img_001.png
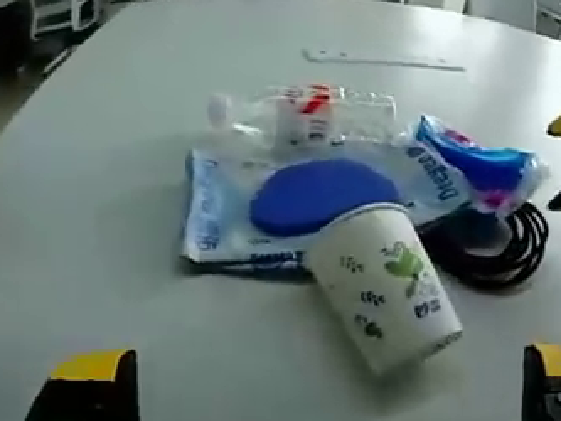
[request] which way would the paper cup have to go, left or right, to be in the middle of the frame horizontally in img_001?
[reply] left
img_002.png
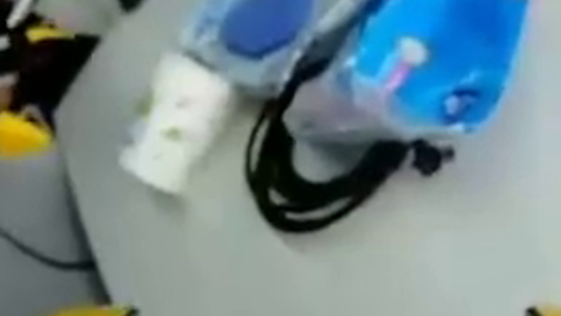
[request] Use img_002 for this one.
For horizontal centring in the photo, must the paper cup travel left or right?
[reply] right
